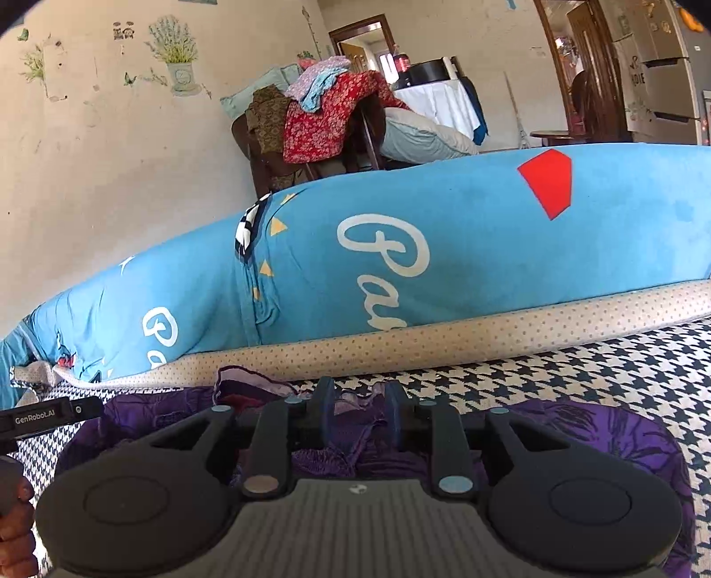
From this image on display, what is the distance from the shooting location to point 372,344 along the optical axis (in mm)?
313

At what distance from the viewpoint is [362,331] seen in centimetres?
33.7

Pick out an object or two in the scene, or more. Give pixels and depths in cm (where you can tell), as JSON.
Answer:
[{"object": "chair", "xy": [372, 132], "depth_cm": 109.4}, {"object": "fridge", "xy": [658, 67]}, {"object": "purple patterned garment", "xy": [591, 431]}, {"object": "black-and-white houndstooth cover", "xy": [622, 369], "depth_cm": 21.7}]

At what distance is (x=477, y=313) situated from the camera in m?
0.300

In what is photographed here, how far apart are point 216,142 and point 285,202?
1.239 m

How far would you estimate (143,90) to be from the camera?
87.7 centimetres

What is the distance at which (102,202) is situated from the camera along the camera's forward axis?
0.807 metres

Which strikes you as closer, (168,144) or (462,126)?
(168,144)

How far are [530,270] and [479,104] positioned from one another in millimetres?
1685

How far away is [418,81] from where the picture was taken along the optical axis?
1.329m

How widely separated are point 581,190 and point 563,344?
0.482 ft

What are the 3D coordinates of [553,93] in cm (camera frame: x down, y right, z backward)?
(-240.4, 219.5, -263.5)

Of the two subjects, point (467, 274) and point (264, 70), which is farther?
point (264, 70)

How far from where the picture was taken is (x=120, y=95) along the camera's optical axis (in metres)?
0.786

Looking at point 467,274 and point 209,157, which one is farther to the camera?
point 209,157

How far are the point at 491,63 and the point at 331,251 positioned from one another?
3.878m

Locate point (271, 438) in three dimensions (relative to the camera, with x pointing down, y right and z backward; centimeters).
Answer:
(3.0, -2.0, -7.2)

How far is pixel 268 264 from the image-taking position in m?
0.339
